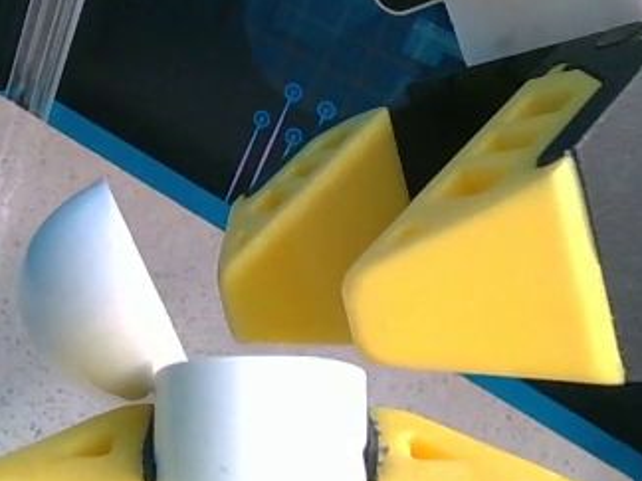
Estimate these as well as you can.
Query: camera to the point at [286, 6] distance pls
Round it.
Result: Estimated at 70 cm.
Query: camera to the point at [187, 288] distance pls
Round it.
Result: Estimated at 61 cm.
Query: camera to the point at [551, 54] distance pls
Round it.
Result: Estimated at 17 cm.
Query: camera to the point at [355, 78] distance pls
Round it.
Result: Estimated at 70 cm.
